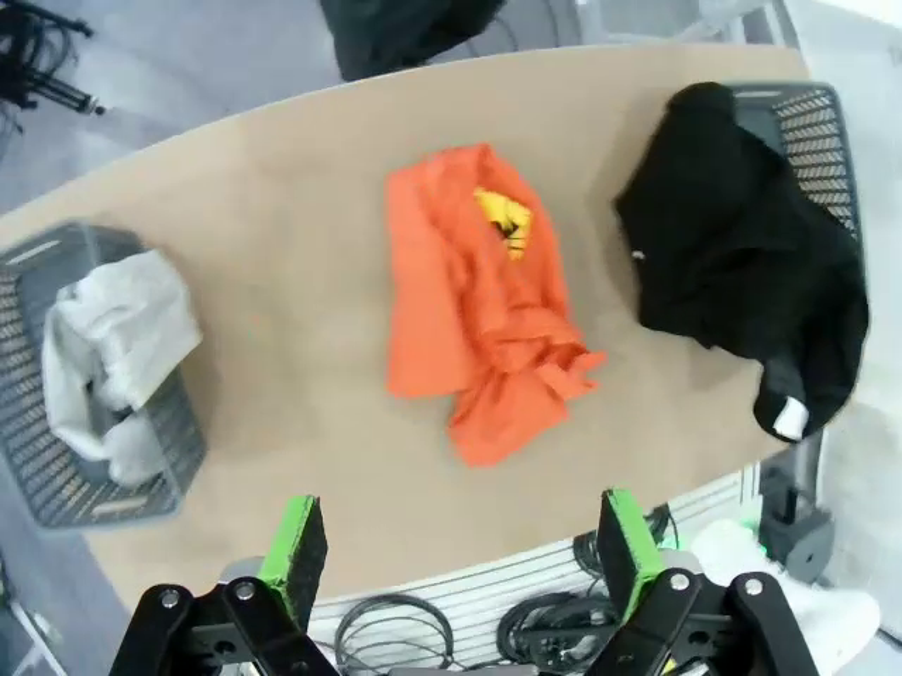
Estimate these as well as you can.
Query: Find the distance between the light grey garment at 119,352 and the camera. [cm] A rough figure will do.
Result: approximately 38 cm
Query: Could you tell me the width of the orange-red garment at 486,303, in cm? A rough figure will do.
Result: approximately 19 cm
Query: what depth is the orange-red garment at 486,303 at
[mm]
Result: approximately 486 mm
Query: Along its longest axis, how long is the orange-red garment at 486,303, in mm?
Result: approximately 319 mm
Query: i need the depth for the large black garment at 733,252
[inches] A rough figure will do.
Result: approximately 18 in
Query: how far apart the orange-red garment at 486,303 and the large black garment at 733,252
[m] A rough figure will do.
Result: approximately 0.26 m
